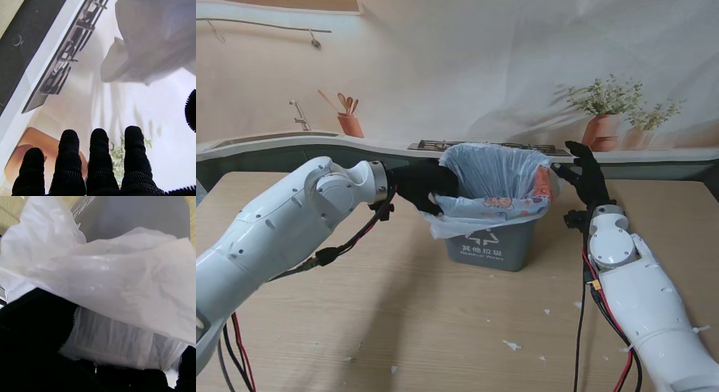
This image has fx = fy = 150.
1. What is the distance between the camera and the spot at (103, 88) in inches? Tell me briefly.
11.5 inches, roughly.
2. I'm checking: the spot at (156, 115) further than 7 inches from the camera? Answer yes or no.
Yes.
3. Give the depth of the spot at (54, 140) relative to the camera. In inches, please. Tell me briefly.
Depth: 11.2 inches.
